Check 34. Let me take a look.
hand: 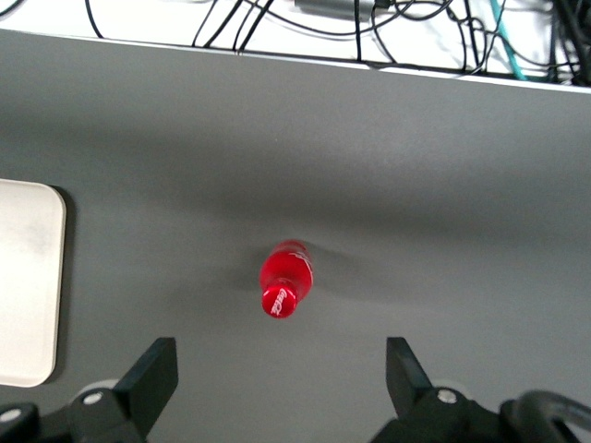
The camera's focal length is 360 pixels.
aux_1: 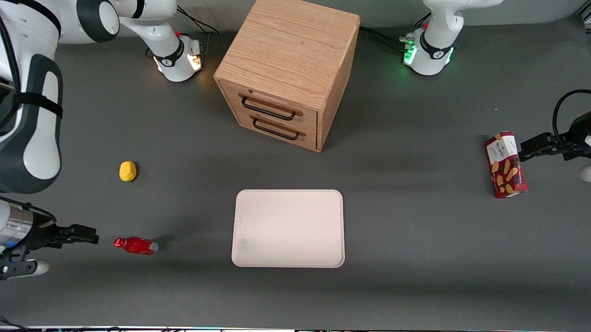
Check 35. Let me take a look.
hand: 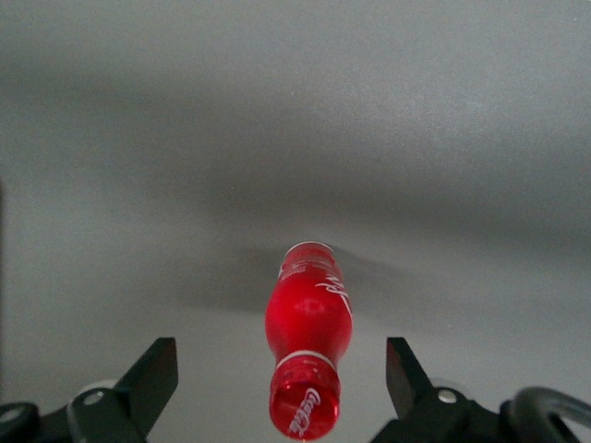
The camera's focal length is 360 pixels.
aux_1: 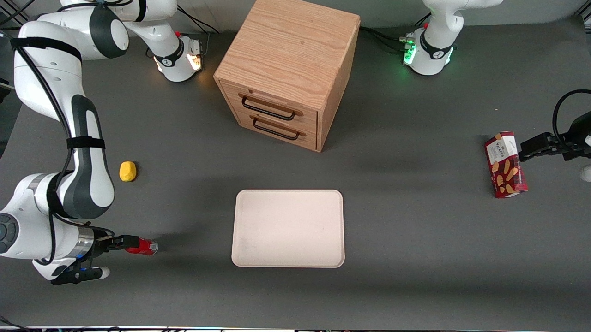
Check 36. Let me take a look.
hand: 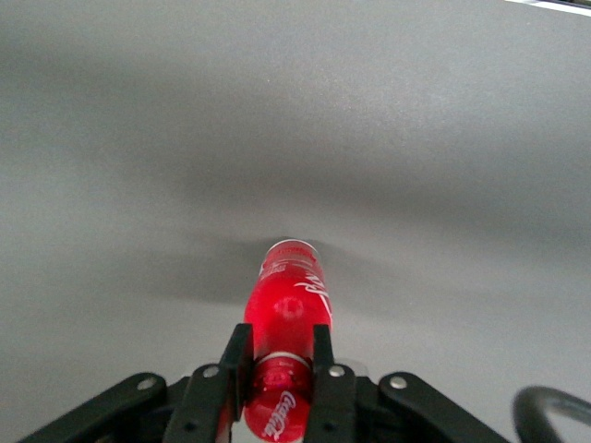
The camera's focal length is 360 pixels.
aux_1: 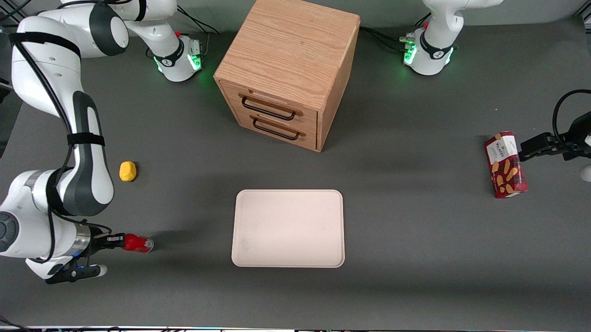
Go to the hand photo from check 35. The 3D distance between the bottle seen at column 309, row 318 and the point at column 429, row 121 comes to 0.199 m.
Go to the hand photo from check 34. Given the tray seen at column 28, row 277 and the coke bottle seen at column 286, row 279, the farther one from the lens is the tray.
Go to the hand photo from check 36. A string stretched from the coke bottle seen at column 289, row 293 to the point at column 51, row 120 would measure 0.264 m.
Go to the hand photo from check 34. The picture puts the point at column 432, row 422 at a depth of 0.083 m.
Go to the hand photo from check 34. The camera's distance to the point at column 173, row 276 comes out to 0.455 m.
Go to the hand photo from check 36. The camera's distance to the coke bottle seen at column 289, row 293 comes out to 0.187 m.
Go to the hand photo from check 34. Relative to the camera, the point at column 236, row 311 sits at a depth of 0.456 m.
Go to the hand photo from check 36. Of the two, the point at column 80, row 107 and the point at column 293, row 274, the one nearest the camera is the point at column 293, row 274.
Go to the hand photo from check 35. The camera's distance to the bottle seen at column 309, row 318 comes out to 0.169 m.
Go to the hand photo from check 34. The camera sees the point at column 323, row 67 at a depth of 0.434 m.
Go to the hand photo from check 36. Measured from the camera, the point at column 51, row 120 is 0.298 m away.
